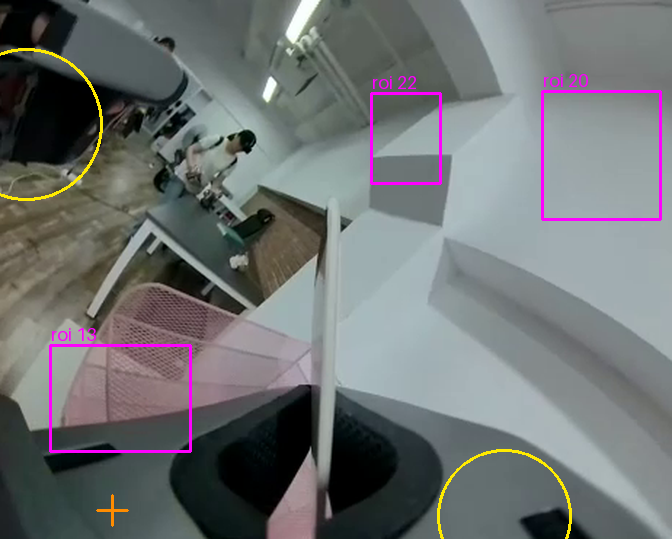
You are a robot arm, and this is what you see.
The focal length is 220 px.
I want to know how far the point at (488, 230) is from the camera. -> 0.54 m.
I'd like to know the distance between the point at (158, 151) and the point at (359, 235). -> 6.60 m.
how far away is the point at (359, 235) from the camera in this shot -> 0.83 m.
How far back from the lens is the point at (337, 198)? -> 1.39 m.
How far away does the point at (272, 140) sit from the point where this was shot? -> 5.22 m.
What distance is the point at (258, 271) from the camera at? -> 1.69 m.
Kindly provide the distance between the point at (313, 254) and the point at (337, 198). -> 0.39 m.
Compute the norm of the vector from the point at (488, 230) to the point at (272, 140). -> 6.09 m.
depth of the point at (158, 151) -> 4.37 m.
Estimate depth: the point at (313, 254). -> 1.37 m.
